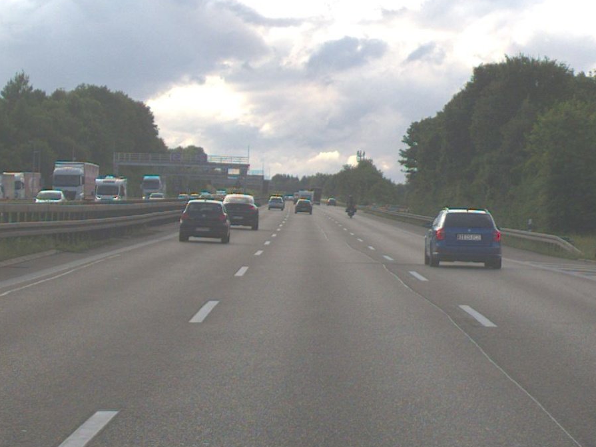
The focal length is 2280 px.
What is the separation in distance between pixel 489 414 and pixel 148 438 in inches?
115

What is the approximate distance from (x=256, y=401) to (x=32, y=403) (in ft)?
5.50

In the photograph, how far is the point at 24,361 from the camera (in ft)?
69.2

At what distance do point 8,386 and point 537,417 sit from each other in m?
4.58

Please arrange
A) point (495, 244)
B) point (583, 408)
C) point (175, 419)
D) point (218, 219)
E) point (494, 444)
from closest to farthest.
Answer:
1. point (494, 444)
2. point (175, 419)
3. point (583, 408)
4. point (495, 244)
5. point (218, 219)

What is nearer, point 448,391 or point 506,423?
point 506,423

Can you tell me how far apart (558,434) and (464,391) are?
3.38 m

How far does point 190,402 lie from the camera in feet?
56.1

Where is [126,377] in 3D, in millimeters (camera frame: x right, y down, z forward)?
(-1453, 1292, 19369)

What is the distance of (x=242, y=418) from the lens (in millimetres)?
15856

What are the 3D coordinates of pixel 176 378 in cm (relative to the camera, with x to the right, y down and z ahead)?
(-104, 131, 1945)

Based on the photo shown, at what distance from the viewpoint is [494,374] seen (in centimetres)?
2008

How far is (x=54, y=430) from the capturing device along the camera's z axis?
15.0m

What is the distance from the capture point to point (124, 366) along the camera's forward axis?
20242mm

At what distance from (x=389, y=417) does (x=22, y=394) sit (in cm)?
313

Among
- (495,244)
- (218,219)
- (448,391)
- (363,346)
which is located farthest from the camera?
(218,219)

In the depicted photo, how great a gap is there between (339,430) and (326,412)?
131 cm

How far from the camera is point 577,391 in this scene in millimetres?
18381

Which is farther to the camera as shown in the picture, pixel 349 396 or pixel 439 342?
pixel 439 342

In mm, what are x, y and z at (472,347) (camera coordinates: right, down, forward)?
(1815, 1278, 23698)

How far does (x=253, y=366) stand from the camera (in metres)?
20.6

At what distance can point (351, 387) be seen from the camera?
736 inches

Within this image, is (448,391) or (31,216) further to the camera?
(31,216)
